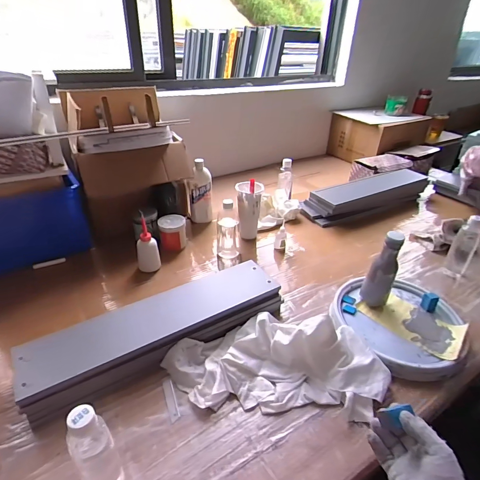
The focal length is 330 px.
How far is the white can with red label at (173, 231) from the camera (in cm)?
104.9
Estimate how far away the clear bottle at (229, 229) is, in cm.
101.1
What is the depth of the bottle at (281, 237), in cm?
108.0
